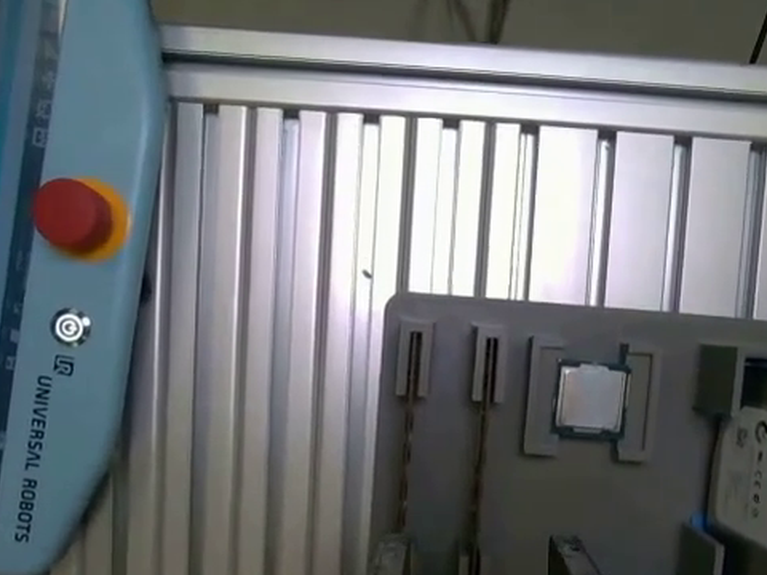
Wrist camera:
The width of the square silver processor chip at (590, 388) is 3.3 centimeters.
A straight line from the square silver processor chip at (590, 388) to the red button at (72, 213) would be 24.2 centimeters long.
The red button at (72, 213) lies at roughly 26.1 centimeters from the camera.
